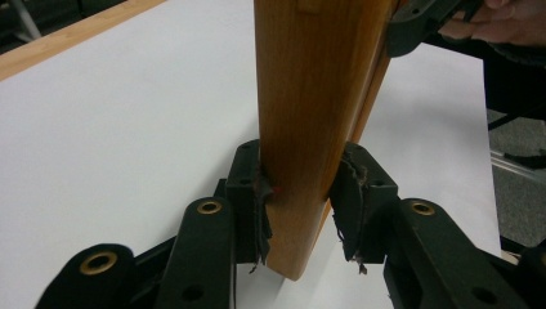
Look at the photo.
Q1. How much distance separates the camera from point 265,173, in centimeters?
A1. 9.4 cm

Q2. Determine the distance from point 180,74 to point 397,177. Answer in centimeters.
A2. 26.6 cm

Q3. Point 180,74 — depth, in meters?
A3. 0.336 m

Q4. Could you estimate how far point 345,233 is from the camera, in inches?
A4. 3.2 in

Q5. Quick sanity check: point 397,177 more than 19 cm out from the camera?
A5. yes

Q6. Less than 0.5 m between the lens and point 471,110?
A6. yes

